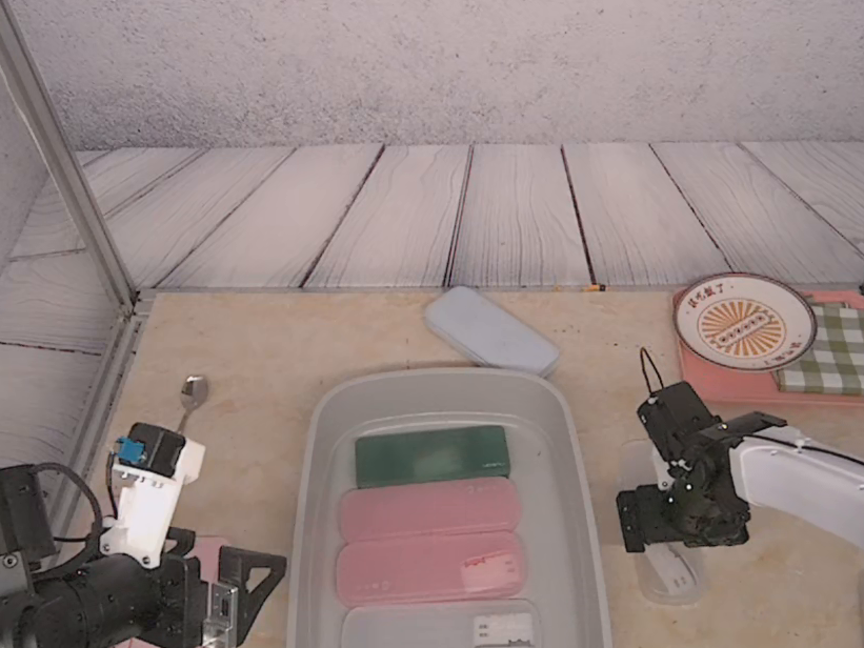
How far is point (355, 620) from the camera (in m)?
0.883
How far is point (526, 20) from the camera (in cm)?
94.8
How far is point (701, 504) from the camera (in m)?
0.776
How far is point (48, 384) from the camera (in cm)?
105.8
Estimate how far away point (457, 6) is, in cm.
93.7
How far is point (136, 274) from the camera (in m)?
1.248
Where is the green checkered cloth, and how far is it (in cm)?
(845, 355), 113.1 cm
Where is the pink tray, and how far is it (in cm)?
(850, 346), 114.9 cm
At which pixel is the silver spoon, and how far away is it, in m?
(194, 387), 1.101 m
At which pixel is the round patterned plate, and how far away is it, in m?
(731, 321), 1.178 m
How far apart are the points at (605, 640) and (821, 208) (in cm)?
73.2
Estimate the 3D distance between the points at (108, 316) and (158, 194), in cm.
24.2
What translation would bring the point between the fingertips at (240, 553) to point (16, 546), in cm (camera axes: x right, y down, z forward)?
-8.3, -4.8, -17.1
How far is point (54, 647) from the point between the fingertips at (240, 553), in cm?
21.6
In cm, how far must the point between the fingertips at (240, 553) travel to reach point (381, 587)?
29.8
